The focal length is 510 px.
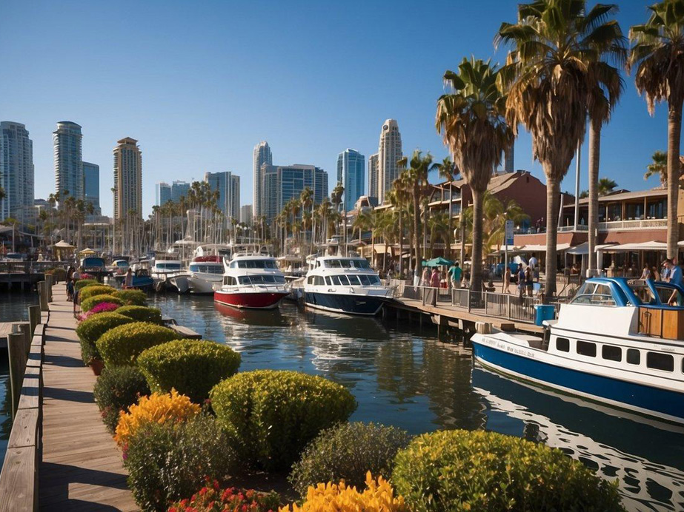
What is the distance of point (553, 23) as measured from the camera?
68.4 feet

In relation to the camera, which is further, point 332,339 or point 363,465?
point 332,339

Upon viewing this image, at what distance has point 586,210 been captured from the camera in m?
47.8

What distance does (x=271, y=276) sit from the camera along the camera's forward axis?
126 feet

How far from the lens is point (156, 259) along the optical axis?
77.1 meters

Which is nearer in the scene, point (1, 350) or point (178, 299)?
point (1, 350)

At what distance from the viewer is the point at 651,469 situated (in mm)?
10400

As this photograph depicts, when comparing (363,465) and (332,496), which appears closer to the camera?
(332,496)

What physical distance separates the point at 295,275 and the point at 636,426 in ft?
148

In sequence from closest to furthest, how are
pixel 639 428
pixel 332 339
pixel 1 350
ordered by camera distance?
pixel 639 428
pixel 1 350
pixel 332 339

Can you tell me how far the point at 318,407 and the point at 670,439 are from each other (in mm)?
10187

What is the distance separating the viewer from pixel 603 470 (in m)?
10.2

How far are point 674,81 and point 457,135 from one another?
1013 centimetres

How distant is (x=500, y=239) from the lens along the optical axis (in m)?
45.1

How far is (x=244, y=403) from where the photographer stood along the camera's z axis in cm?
620

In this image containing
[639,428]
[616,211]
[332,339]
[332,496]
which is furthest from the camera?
[616,211]

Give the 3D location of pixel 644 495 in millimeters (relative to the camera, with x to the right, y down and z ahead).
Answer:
(5434, 4311, 9186)

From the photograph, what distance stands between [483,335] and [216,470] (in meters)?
14.7

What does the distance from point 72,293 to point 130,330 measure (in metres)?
23.7

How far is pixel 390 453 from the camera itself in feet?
17.1

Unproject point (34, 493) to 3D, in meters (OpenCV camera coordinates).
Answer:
(-2.94, 2.28, 4.81)

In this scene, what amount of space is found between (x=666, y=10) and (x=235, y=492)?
80.6 feet

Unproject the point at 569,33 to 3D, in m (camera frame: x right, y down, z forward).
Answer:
(9.45, -9.25, 21.18)
